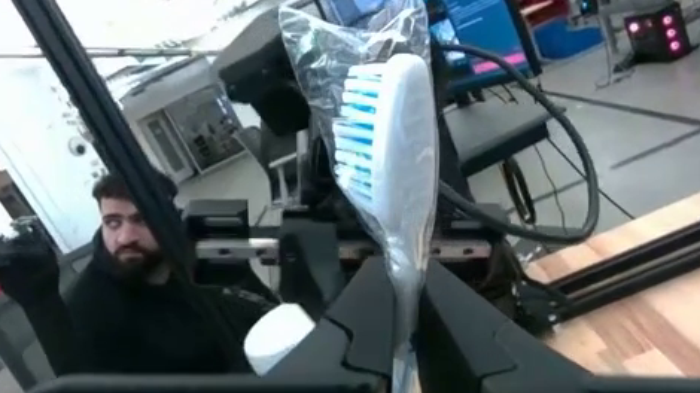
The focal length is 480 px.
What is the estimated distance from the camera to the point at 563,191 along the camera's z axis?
2881 mm

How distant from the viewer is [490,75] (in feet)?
3.281

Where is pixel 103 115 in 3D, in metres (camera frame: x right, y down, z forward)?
(-0.300, -0.099, 0.589)

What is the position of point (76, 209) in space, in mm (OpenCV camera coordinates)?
(-2270, 105, 4021)

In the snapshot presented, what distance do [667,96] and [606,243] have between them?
11.848 feet

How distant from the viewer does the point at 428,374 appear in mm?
84

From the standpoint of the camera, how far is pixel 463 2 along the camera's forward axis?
951 mm

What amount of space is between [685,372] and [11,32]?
13.618 ft

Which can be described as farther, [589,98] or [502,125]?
[589,98]

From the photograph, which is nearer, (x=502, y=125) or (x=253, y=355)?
(x=253, y=355)

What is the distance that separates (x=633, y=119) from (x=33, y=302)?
3881 mm

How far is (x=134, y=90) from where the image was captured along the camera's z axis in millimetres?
4518

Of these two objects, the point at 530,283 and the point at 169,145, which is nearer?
the point at 530,283

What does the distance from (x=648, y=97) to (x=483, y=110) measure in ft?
10.382

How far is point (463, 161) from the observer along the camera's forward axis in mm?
1090

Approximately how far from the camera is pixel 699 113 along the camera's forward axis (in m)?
3.107

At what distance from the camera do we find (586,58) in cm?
558.3

